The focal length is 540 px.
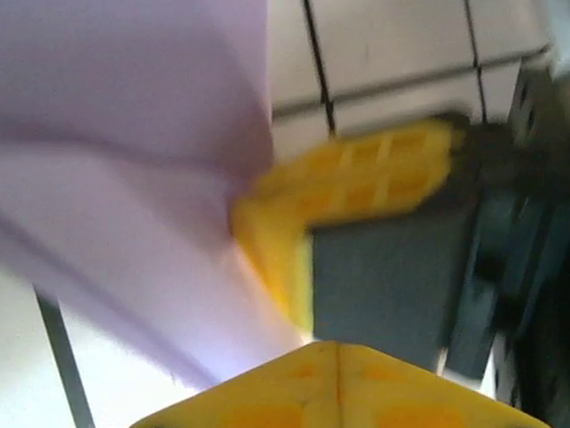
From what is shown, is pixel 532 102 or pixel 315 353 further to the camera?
pixel 532 102

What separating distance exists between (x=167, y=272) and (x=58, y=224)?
0.03m

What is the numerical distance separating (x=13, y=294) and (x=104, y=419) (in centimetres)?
3.9

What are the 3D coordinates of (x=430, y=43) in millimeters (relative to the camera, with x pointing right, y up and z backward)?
(61, 72, -220)

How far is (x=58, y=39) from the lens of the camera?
128mm

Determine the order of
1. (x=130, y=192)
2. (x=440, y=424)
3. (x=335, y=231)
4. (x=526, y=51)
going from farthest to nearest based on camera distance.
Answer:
1. (x=526, y=51)
2. (x=130, y=192)
3. (x=335, y=231)
4. (x=440, y=424)

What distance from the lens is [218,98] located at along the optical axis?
156 mm

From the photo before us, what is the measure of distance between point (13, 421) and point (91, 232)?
1.72 inches

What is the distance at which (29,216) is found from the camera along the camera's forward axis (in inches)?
4.95

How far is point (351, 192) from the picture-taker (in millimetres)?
131

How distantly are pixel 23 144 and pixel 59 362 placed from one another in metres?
0.05

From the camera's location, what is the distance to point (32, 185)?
0.13 meters

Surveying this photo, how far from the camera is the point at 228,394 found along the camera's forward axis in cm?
7.5

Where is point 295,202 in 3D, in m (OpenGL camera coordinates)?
(0.003, 0.003, -0.137)

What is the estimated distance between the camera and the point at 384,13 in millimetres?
201

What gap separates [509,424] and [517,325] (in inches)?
2.68

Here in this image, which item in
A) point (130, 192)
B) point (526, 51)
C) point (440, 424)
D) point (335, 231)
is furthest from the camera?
point (526, 51)

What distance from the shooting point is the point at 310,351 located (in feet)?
0.29

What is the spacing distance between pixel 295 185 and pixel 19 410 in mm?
81

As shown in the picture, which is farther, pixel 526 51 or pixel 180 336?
pixel 526 51

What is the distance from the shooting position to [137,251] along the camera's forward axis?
5.60 inches

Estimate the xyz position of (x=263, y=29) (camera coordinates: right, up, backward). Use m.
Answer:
(-0.007, 0.057, -0.165)

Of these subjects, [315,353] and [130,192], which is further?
[130,192]
